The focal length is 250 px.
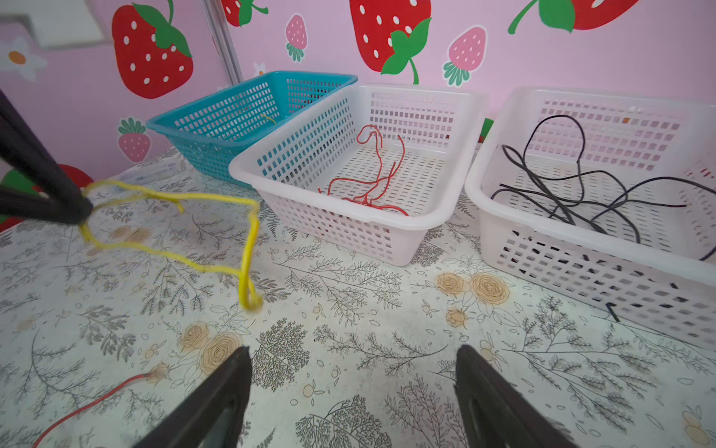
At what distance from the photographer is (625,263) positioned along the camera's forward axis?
18.9 cm

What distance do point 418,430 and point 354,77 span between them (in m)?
0.56

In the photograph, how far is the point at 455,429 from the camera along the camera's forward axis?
0.19 m

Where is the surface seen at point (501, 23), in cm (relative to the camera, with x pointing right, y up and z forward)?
(25.5, 31.4, 43.2)

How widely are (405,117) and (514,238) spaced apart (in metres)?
0.34

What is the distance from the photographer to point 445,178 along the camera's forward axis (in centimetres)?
42.2

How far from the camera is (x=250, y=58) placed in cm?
72.6

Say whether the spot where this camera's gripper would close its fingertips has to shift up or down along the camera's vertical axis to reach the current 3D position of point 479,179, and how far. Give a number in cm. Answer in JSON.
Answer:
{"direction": "up", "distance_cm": 8.6}

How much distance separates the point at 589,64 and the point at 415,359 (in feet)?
1.69

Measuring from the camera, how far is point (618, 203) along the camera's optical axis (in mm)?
335

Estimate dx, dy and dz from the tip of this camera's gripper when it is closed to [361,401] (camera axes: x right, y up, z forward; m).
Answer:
(0.007, -0.094, 0.116)

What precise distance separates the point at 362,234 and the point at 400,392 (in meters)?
0.14

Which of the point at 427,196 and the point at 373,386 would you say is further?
the point at 427,196

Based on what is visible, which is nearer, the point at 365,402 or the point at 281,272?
the point at 365,402

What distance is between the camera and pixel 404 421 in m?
0.20

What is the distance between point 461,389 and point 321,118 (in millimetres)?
418

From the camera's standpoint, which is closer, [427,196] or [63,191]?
[63,191]

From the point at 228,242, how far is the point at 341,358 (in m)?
0.23

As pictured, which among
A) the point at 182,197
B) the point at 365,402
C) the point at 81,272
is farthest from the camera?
the point at 182,197

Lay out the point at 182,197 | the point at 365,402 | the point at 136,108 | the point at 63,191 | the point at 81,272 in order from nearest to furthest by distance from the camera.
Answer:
the point at 63,191
the point at 365,402
the point at 81,272
the point at 182,197
the point at 136,108

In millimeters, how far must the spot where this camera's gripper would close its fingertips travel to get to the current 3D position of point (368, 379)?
153

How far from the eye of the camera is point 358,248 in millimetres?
310

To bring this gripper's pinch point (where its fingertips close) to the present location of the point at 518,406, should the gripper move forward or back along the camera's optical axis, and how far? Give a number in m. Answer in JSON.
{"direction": "back", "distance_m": 0.030}

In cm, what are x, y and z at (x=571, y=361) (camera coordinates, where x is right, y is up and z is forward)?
(19.1, -11.8, 22.0)

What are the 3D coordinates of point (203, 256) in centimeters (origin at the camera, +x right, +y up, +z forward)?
(-20.6, -5.0, 34.5)

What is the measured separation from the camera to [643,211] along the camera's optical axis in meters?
0.34

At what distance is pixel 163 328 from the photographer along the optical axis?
0.27 metres
